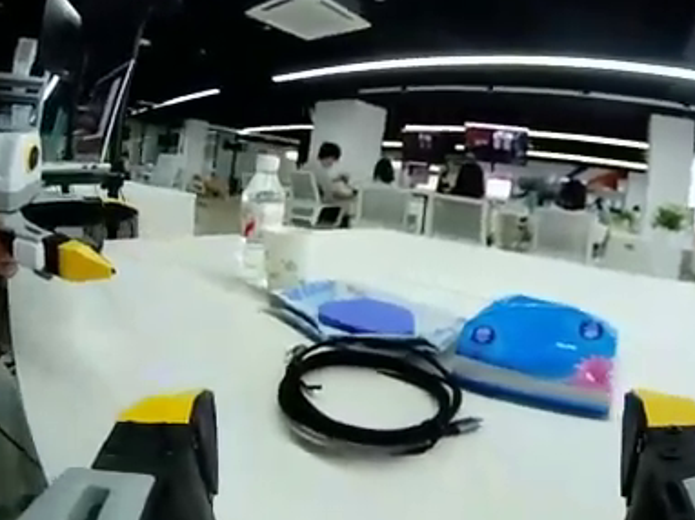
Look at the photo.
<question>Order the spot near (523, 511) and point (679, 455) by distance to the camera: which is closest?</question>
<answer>point (679, 455)</answer>
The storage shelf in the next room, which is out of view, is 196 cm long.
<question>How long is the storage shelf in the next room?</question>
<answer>The storage shelf in the next room is 196 cm long.</answer>
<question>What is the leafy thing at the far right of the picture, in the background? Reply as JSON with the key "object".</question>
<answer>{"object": "potted plant"}</answer>
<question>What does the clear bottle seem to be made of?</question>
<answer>Clear plastic</answer>
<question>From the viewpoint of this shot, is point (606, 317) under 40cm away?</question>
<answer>no</answer>
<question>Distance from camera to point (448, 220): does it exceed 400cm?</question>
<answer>no</answer>
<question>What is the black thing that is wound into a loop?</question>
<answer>A coiled cable</answer>
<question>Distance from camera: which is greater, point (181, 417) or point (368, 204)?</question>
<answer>point (368, 204)</answer>
